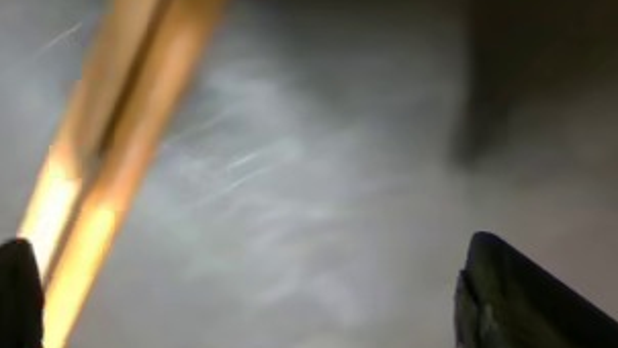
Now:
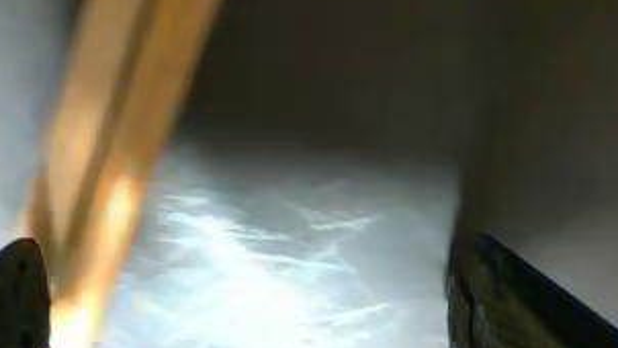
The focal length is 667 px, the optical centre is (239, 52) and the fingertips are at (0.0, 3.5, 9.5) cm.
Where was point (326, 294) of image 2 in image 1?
[352, 163]
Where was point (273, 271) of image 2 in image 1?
[308, 137]
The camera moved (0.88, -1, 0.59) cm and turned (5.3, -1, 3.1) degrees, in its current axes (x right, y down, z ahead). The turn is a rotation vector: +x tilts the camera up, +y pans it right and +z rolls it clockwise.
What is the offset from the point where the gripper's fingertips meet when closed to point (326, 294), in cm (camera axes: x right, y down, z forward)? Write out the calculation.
In image 1: (352, 163)
Lens distortion: small
Corrected for the turn = (352, 163) rotated by (-5.3, 1, -3.1) degrees = (374, 221)
Disparity in y = 221 - 294 = -73 px
Pixels from centre = 221 - 52 = 169 px
Depth = (focal length * move down - pixels from centre * move ahead) / disparity = (667 * (-1) - 169 * 0.59) / (-73) = (-667 - 99.71) / (-73) = -766.71 / (-73) = 10.5 cm
Right of the camera = (x - centre x) * depth / focal length = (326 - 239) * 10.5 / 667 = 1.4 cm
Down from the camera = (y - centre y) * depth / focal length = (294 - 52) * 10.5 / 667 = 3.8 cm
Offset = (right, down, depth) - fingertips = (1.4, 3.8, 10.5) - (0.0, 3.5, 9.5) = (1.4, 0.3, 1.0) cm
Would closing now pinch that exact spot? maybe
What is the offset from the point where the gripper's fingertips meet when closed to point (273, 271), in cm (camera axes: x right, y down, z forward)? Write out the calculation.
In image 1: (308, 137)
Lens distortion: small
Corrected for the turn = (308, 137) rotated by (-5.3, 1, -3.1) degrees = (327, 197)
Disparity in y = 197 - 271 = -74 px
Pixels from centre = 197 - 52 = 145 px
Depth = (focal length * move down - pixels from centre * move ahead) / disparity = (667 * (-1) - 145 * 0.59) / (-74) = (-667 - 85.55) / (-74) = -752.55 / (-74) = 10.2 cm
Right of the camera = (x - centre x) * depth / focal length = (273 - 239) * 10.2 / 667 = 0.5 cm
Down from the camera = (y - centre y) * depth / focal length = (271 - 52) * 10.2 / 667 = 3.3 cm
Offset = (right, down, depth) - fingertips = (0.5, 3.3, 10.2) - (0.0, 3.5, 9.5) = (0.5, -0.2, 0.7) cm
Would closing now pinch that exact spot? maybe
